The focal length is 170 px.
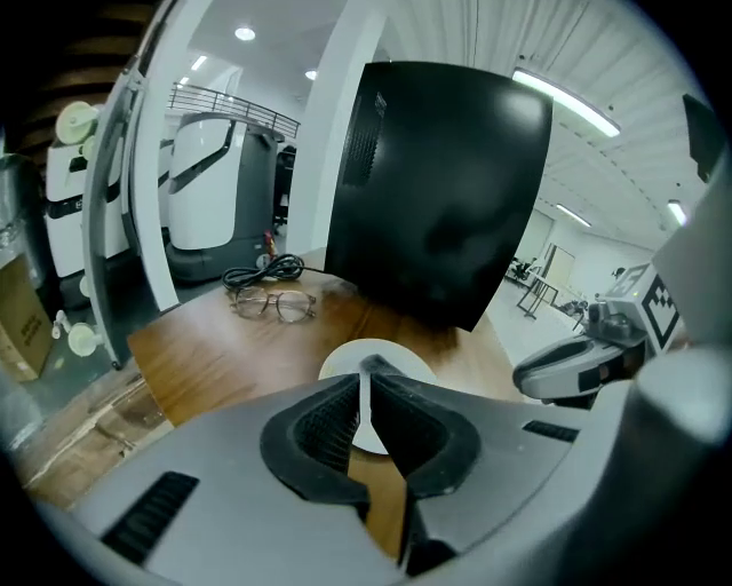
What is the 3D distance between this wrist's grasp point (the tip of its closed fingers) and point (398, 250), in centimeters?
29.5

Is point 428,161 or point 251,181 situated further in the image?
point 251,181

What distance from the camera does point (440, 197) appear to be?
0.929 feet

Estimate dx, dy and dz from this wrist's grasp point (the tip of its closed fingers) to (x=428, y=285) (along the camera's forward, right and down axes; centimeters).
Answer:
(25.3, 13.0, -6.9)

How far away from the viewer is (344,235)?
0.393m

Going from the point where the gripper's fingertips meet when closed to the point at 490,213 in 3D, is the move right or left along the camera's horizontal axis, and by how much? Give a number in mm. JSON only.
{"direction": "right", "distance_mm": 219}

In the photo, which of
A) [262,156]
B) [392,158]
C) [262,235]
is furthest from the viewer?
[262,235]

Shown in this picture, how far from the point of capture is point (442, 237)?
0.313m

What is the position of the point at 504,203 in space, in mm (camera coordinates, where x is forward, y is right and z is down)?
(240, 251, -161)

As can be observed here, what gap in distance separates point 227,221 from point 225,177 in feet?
0.946

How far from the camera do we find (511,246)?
0.862ft

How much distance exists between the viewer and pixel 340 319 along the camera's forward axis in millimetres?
363

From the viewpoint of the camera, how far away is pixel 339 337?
32.3 cm

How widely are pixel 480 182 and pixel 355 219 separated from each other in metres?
0.262

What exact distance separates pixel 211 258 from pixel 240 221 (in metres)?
0.332

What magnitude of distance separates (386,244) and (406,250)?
0.046m

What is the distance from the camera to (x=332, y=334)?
12.80 inches

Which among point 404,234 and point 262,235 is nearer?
point 404,234

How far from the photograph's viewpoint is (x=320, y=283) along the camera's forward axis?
46.4 centimetres

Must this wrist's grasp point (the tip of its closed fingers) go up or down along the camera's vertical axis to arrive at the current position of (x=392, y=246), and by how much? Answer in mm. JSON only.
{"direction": "up", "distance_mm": 152}

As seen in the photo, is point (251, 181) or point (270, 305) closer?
point (270, 305)

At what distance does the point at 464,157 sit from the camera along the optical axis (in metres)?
0.236

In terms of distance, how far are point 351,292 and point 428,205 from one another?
0.276 m

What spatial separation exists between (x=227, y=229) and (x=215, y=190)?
27.6 cm

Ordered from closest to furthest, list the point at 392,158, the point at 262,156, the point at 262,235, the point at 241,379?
the point at 241,379 < the point at 392,158 < the point at 262,156 < the point at 262,235

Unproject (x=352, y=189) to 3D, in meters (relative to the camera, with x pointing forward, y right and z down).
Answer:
(0.341, -0.026, -0.224)

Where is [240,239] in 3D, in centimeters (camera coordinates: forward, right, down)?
(108.1, -91.1, -38.9)
